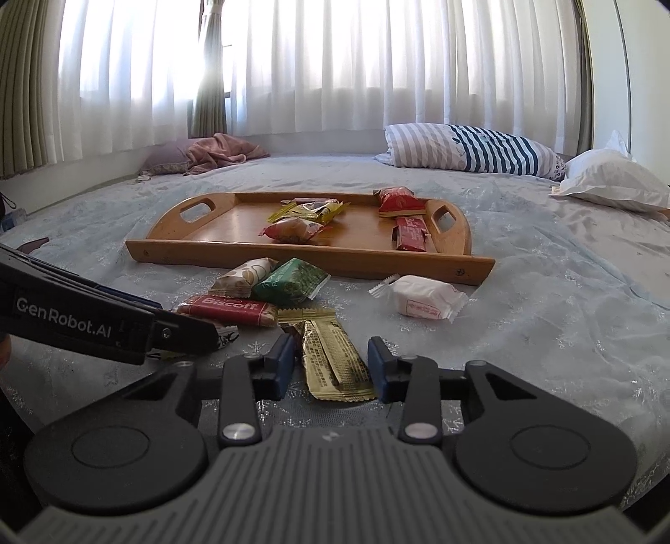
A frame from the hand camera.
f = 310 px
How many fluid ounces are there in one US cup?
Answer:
Eight fluid ounces
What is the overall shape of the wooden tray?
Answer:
Roughly rectangular
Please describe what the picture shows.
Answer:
A black robotic gripper is positioned at a gold packet on a plastic-covered bed, with other colourful packets in and around a wooden tray and curtained windows behind.
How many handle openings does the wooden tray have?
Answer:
The wooden tray has two handle openings.
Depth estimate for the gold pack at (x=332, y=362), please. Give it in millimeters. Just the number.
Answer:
134
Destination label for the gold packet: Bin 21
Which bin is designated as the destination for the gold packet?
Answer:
Bin 21
